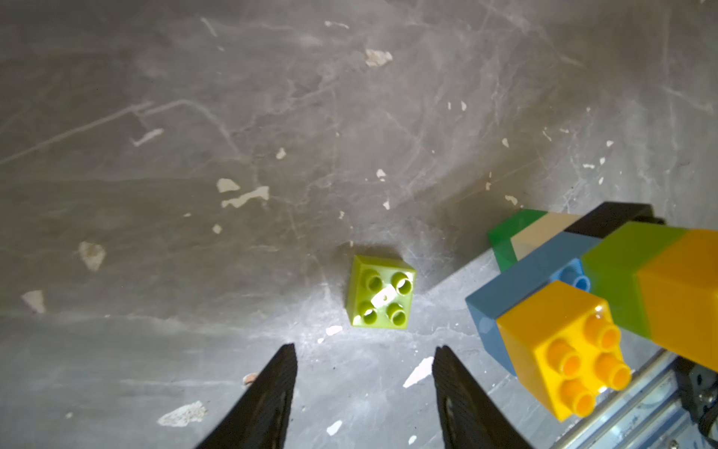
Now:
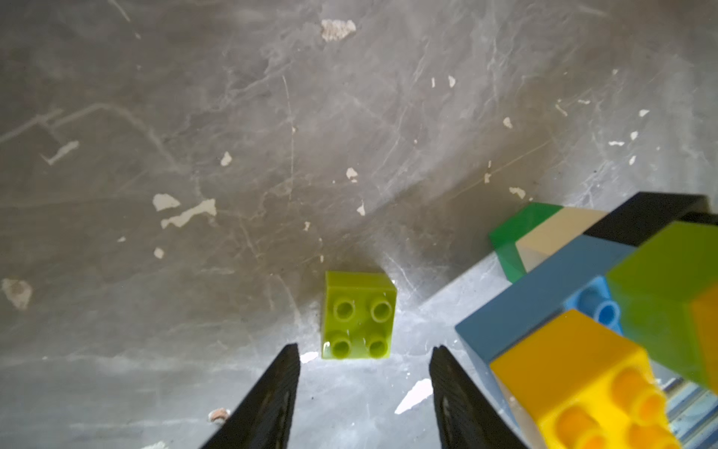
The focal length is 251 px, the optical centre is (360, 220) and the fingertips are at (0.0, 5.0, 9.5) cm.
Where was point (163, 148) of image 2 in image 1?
[230, 140]
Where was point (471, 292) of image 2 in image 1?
[471, 282]
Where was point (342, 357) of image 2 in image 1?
[369, 325]
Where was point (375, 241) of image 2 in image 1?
[396, 232]
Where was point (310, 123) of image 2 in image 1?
[351, 130]
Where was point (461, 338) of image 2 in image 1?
[470, 307]
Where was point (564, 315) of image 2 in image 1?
[551, 284]
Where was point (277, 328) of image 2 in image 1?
[310, 302]
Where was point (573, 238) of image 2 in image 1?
[556, 234]
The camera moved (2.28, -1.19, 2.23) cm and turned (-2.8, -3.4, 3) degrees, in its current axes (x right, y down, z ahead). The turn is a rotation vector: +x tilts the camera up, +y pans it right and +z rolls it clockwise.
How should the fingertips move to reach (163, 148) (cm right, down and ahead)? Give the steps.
In image 1: (230, 140)
Lens distortion: small
Corrected for the turn = (230, 140) rotated by (2.8, 3.4, -3) degrees = (242, 135)
Shift in x = 242 - 163 = 79 px
Pixels from centre = 242 - 360 = -118 px
Depth = (focal length × move right - pixels from centre × move ahead) / shift = (251 × 2.28 - (-118) × 2.23) / 79 = (572.28 - (-263.14)) / 79 = 835.42 / 79 = 10.6 cm
Right of the camera ≈ -8.4 cm
Down from the camera ≈ -2.9 cm
Offset = (right, down, depth) - fingertips = (-8.4, -2.9, 10.6) - (0.0, 5.0, 9.5) = (-8.4, -7.9, 1.1) cm
Between the fingers? no
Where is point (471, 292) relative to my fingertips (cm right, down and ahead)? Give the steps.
In image 1: (471, 282)
Lens distortion: small
Corrected for the turn = (471, 282) rotated by (2.8, 3.4, -3) degrees = (491, 264)
Shift in y = 264 - 292 = -28 px
Pixels from centre = 264 - 220 = 44 px
Depth = (focal length × move down - pixels from centre × move ahead) / shift = (251 × (-1.19) - 44 × 2.23) / (-28) = (-298.69 - 98.12) / (-28) = -396.81 / (-28) = 14.2 cm
Right of the camera ≈ 6.3 cm
Down from the camera ≈ 3.8 cm
Offset = (right, down, depth) - fingertips = (6.3, 3.8, 14.2) - (0.0, 5.0, 9.5) = (6.3, -1.2, 4.7) cm
Between the fingers? no
